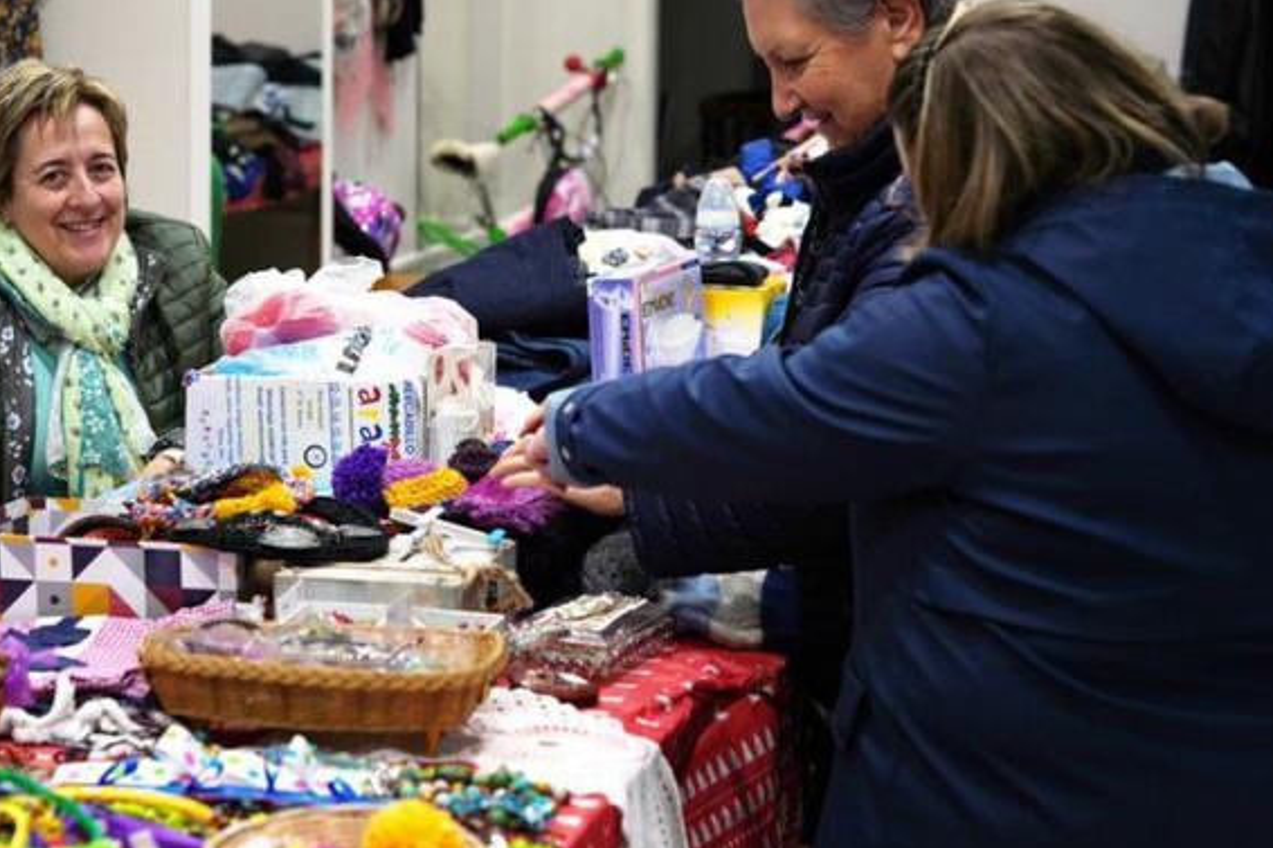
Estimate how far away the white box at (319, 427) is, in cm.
309.0
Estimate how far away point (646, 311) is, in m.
3.195
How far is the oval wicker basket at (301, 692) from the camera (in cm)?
223.4
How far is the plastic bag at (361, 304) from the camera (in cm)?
331.4
